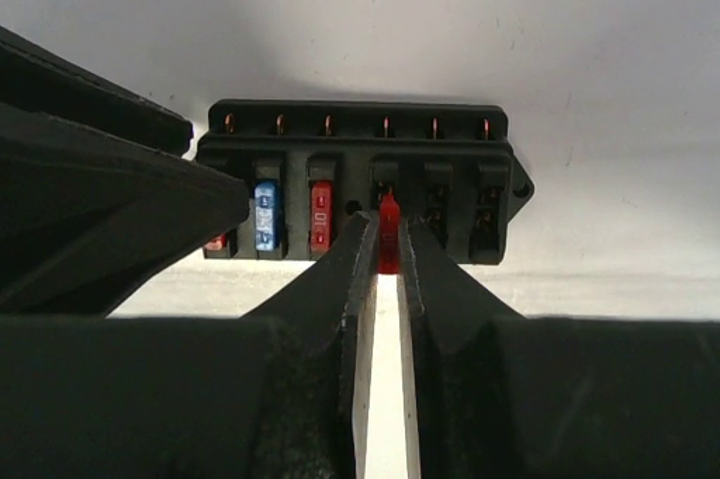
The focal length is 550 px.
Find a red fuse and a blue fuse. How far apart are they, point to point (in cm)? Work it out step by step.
Red fuse: pixel (388, 212), depth ≈ 14.2 cm
Blue fuse: pixel (267, 197), depth ≈ 15.3 cm
Offset in the image plane ≈ 3.4 cm
Depth offset = 15.3 - 14.2 = 1.1 cm
Distance = √(offset in the image plane² + depth offset²) = √(3.4² + 1.1²) = 3.6 cm
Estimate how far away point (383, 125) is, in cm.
16.9
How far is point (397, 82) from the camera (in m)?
0.177
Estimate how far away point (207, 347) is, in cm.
3.3
